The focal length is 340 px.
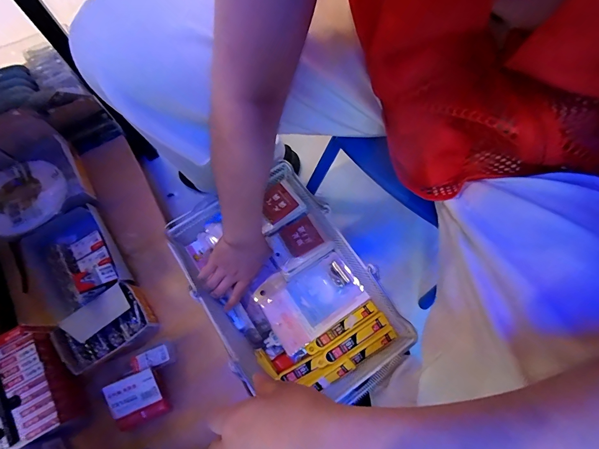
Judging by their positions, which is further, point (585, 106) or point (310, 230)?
point (310, 230)

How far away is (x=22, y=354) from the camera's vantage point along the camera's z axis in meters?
0.48

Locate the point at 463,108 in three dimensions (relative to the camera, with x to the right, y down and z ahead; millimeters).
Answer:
(135, -95, 275)

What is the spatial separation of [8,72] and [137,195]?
30.6 cm

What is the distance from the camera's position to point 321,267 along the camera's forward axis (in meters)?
0.57

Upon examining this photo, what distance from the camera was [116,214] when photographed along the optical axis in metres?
0.61

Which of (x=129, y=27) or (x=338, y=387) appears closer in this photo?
(x=129, y=27)

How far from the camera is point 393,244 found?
2.331 ft

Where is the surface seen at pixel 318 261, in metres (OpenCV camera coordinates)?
(0.032, 0.063, 0.569)

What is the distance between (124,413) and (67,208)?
0.35 metres

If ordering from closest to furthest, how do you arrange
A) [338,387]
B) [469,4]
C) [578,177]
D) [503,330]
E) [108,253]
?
1. [469,4]
2. [503,330]
3. [578,177]
4. [338,387]
5. [108,253]

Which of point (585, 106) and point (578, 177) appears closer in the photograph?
point (585, 106)

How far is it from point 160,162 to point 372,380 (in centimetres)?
67.5

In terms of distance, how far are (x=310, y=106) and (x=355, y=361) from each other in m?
0.38

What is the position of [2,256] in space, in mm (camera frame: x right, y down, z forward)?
(-494, 54, 557)

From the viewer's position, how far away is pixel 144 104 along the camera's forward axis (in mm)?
322

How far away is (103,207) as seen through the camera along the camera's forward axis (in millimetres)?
612

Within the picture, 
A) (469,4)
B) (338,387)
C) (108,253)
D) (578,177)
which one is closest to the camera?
(469,4)

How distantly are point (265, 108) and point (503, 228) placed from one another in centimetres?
23.9

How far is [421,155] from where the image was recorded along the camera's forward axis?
0.37m

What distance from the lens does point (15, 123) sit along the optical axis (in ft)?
1.83

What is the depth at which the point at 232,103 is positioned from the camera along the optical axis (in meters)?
0.28

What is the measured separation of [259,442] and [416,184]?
312 mm
